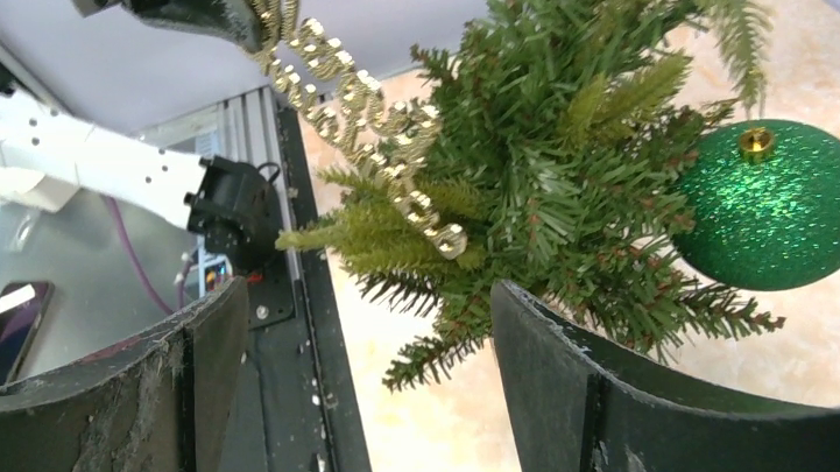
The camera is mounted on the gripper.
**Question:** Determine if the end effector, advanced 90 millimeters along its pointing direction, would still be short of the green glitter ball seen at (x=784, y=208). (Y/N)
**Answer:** N

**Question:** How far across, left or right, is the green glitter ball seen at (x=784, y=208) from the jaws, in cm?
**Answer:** right by 16.2 centimeters

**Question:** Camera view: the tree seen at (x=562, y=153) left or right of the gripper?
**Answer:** right

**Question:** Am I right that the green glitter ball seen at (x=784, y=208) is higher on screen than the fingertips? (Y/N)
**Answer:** Y

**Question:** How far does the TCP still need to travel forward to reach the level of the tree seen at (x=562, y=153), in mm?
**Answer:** approx. 89 millimeters

